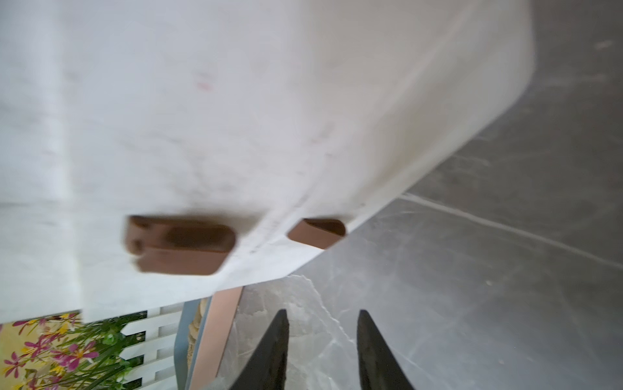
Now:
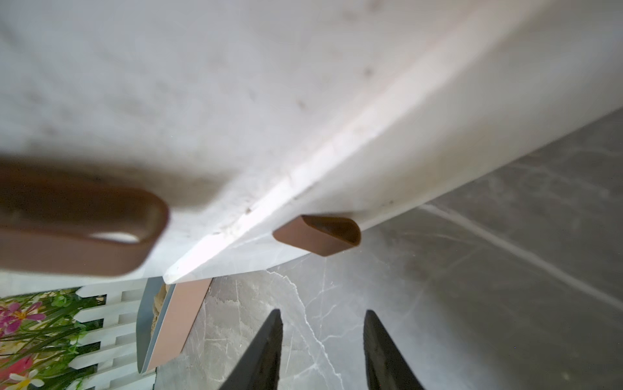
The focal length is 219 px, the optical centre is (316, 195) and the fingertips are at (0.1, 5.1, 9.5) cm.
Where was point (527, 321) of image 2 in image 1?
[461, 254]
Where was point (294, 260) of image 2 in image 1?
[308, 262]
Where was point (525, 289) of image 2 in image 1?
[457, 234]
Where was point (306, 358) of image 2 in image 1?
[326, 337]
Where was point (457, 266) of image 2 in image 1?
[417, 230]
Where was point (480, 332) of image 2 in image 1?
[438, 272]
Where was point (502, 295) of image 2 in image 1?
[446, 242]
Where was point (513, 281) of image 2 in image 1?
[450, 231]
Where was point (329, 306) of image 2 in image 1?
[338, 288]
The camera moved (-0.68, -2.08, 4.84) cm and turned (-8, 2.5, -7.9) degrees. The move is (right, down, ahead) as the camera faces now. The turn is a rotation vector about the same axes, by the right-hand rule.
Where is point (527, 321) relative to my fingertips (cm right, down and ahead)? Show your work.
Same point in image 1: (461, 254)
Lens distortion: small
Corrected for the turn = (461, 254) rotated by (8, -2.5, 7.9) degrees = (436, 239)
Parallax in x = 436 - 527 = -91 px
Pixels from centre = 436 - 316 = 120 px
Depth = (focal length * move right - pixels from centre * move ahead) / parallax = (219 * (-0.68) - 120 * 4.84) / (-91) = (-148.92 - 580.8) / (-91) = -729.72 / (-91) = 8.0 cm
Right of the camera ≈ 7.7 cm
Down from the camera ≈ 4.3 cm
Offset = (right, down, depth) - fingertips = (7.7, 4.3, 8.0) - (0.1, 5.1, 9.5) = (7.6, -0.8, -1.5) cm
Between the fingers? no
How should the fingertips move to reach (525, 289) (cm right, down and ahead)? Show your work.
Same point in image 1: (457, 234)
Lens distortion: small
Corrected for the turn = (457, 234) rotated by (8, -2.5, 7.9) degrees = (437, 220)
Parallax in x = 437 - 525 = -88 px
Pixels from centre = 437 - 316 = 121 px
Depth = (focal length * move right - pixels from centre * move ahead) / parallax = (219 * (-0.68) - 121 * 4.84) / (-88) = (-148.92 - 585.64) / (-88) = -734.56 / (-88) = 8.3 cm
Right of the camera ≈ 8.0 cm
Down from the camera ≈ 3.4 cm
Offset = (right, down, depth) - fingertips = (8.0, 3.4, 8.3) - (0.1, 5.1, 9.5) = (7.9, -1.7, -1.2) cm
Between the fingers? no
